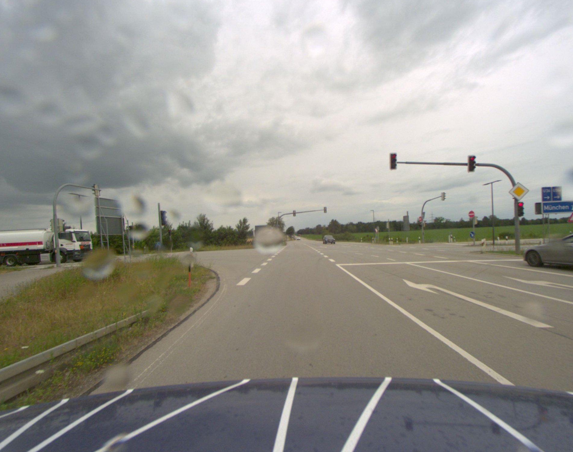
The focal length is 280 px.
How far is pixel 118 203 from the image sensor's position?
16.6 metres

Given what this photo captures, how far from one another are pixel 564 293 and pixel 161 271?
13.2 meters

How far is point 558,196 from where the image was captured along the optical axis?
16.7 metres

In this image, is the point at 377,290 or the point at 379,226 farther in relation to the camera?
the point at 379,226

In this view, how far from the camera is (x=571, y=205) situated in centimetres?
1659

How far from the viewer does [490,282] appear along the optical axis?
8.53m

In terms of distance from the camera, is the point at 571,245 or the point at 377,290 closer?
the point at 377,290

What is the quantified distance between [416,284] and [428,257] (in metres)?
10.3

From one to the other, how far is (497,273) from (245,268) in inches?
430

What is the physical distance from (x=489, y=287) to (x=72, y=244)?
1179 inches

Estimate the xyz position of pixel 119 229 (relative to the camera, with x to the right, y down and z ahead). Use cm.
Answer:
(-973, 26, 1644)

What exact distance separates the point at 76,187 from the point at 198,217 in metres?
31.4

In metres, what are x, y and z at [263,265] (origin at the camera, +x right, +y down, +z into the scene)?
(-1.29, 2.26, 15.48)

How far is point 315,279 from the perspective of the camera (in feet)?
33.4

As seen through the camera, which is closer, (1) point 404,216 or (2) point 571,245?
(2) point 571,245

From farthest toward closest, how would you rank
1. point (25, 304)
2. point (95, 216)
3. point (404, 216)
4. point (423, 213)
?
point (404, 216), point (423, 213), point (95, 216), point (25, 304)

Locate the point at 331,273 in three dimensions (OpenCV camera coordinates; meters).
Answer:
(1.96, 2.04, 11.64)

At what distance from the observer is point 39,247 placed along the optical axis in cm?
2446

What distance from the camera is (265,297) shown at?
7.52 metres

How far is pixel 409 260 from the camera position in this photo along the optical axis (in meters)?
16.1

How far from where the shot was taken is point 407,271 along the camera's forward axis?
37.1 feet

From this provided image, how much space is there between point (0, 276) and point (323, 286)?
18.9 meters

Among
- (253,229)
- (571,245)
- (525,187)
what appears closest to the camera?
(571,245)
